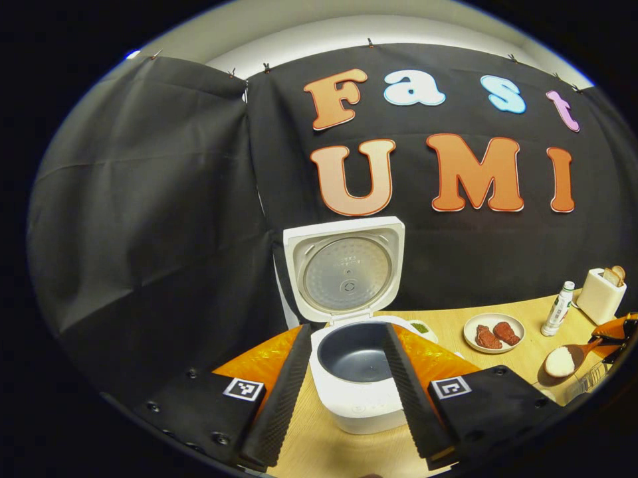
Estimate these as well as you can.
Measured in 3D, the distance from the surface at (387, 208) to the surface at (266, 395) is 728 millimeters.
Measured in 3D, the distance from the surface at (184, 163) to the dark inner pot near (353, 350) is 819 millimeters.
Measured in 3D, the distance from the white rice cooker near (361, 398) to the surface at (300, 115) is 1071 millimeters.
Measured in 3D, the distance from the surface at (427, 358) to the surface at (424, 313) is 666 millimeters.
